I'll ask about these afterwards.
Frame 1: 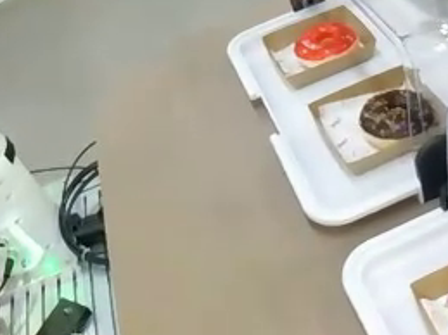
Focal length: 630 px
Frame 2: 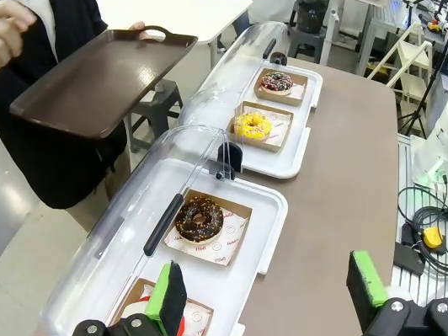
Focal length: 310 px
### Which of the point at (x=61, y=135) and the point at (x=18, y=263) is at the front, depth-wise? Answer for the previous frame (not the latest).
point at (x=18, y=263)

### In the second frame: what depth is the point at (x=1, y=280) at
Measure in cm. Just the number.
132.5

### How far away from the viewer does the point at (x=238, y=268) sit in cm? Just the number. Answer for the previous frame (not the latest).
68.9

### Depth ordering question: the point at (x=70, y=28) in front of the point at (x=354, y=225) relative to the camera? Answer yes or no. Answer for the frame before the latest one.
No.

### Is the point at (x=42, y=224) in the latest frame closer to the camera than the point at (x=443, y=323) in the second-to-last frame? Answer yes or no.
No.

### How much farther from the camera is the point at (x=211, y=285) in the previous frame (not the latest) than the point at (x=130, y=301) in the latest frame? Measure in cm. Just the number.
21.0

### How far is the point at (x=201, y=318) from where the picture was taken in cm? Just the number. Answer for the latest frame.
47.2

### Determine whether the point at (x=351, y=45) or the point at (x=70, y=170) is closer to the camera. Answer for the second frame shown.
point at (x=70, y=170)

